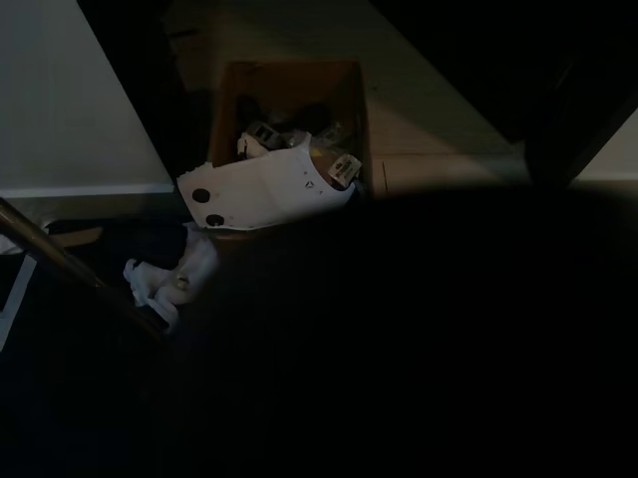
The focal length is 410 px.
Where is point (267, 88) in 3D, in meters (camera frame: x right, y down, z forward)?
(-0.080, -0.256, 0.698)

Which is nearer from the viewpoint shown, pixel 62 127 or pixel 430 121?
pixel 62 127

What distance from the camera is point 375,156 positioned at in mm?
715

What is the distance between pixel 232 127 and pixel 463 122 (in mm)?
427

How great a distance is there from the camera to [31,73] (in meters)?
0.456

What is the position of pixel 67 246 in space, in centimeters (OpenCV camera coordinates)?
(-38.9, 1.7, 63.9)

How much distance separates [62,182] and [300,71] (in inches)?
16.15

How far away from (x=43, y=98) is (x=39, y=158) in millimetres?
117

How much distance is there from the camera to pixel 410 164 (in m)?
0.704

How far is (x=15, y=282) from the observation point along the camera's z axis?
621 mm

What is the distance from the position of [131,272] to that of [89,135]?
0.655ft

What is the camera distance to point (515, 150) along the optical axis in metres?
0.718

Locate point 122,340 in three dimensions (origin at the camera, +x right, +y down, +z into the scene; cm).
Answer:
(-26.9, 14.6, 56.7)

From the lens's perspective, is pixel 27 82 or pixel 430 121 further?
pixel 430 121

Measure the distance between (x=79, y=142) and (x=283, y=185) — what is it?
0.277 meters

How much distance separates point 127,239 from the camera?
622mm

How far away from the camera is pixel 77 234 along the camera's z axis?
0.649 m

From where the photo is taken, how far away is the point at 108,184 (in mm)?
610

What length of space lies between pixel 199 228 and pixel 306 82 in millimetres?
344

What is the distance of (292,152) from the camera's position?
0.589 meters
